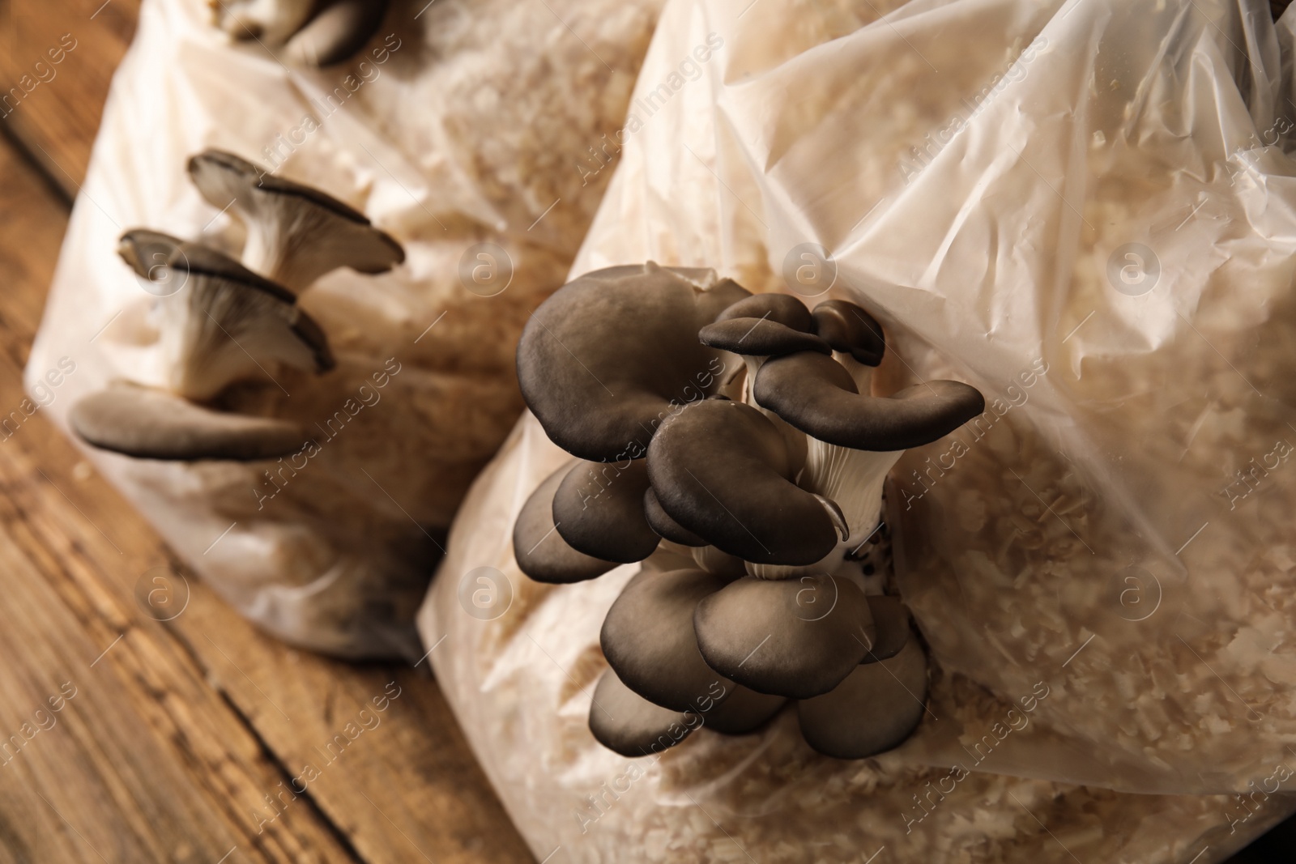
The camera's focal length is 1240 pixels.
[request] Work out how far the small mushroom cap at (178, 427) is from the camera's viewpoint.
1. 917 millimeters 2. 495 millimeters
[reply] 2
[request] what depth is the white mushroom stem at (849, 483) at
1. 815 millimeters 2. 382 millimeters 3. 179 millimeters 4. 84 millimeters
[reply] 2
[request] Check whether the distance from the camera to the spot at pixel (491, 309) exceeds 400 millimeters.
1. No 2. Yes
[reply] 2
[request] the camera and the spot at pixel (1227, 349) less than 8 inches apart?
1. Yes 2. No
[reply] 2
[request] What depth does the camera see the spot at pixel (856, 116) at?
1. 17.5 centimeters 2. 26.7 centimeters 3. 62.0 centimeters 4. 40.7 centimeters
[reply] 4
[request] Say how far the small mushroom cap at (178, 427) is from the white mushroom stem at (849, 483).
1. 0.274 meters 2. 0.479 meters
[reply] 1
